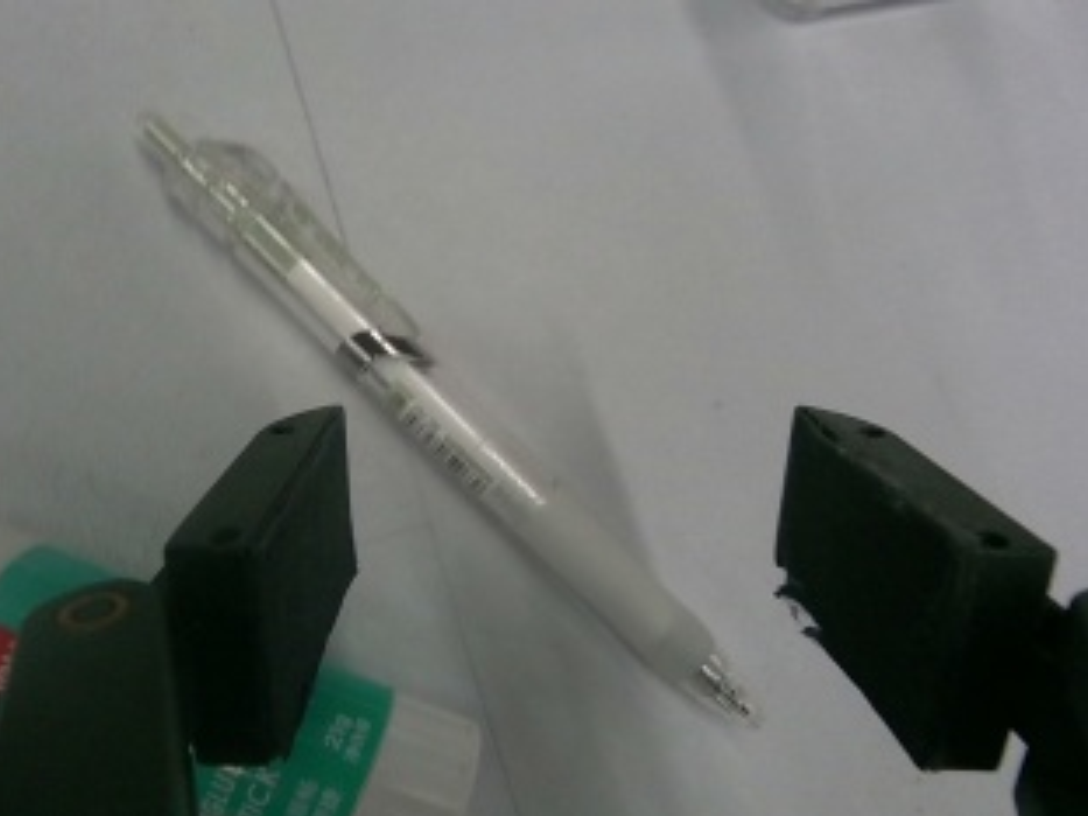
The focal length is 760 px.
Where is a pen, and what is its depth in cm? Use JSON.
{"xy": [229, 190], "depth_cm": 13.2}
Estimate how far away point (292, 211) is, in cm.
13.6
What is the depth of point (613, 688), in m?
0.14
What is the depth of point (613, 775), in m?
0.13
